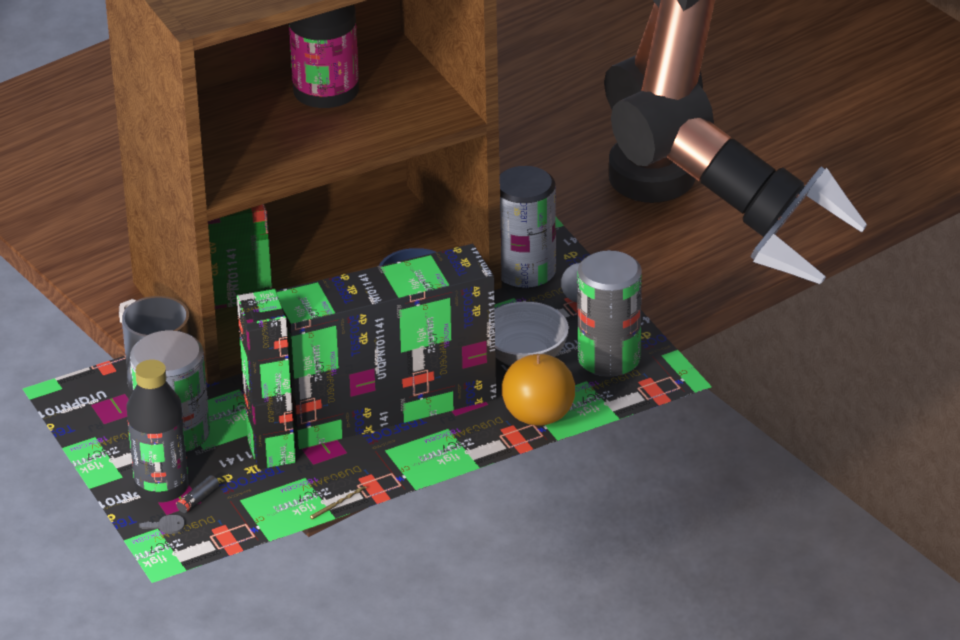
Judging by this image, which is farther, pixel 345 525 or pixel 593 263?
pixel 345 525

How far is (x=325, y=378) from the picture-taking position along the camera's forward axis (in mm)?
3590

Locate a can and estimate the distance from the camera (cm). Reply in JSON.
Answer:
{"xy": [609, 313], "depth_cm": 366.0}

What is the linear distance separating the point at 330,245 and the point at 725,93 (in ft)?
1.780

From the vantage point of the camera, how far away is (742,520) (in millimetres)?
4816

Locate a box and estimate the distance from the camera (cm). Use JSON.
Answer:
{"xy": [390, 344], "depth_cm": 359.5}

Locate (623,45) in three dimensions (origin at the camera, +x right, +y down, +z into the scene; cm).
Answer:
(17.0, -32.6, 421.2)

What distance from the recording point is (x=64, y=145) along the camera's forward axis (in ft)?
13.353

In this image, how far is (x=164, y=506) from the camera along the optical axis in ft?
11.703

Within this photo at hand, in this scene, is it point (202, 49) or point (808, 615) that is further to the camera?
point (808, 615)

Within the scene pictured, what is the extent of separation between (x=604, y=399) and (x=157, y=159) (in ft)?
1.721

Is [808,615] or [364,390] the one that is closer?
[364,390]

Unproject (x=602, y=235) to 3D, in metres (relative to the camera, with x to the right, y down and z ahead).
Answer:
(0.135, -0.093, 3.914)

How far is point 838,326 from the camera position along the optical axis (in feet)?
15.437

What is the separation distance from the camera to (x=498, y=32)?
4239mm

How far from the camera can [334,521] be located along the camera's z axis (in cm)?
358.1

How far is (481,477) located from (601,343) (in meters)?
1.232

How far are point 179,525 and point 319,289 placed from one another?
27.6 centimetres

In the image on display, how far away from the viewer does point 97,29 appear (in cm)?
580.4
